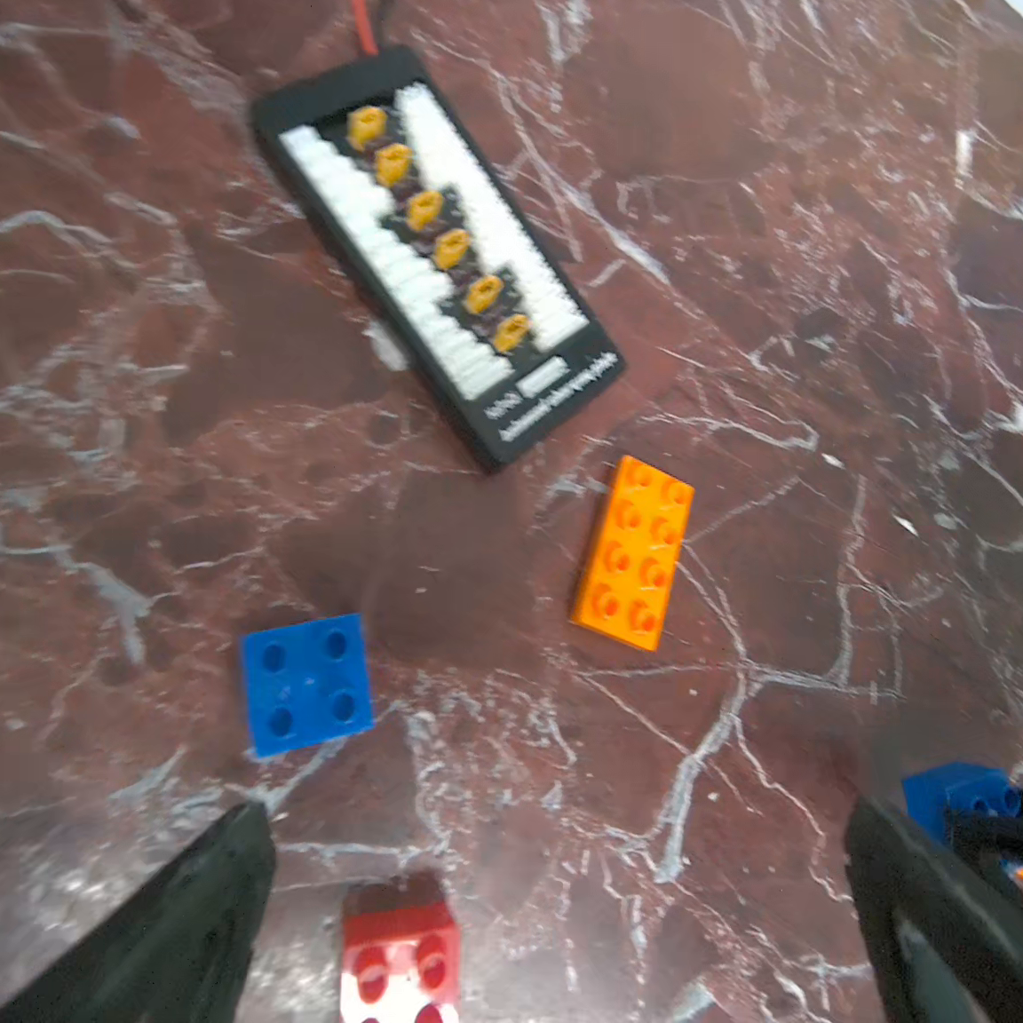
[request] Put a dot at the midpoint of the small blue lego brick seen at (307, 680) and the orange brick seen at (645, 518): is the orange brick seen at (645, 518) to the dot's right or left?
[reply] Right.
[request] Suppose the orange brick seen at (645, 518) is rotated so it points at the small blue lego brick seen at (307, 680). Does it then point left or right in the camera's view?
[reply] Left.
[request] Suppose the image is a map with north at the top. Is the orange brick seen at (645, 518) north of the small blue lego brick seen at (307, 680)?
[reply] Yes.
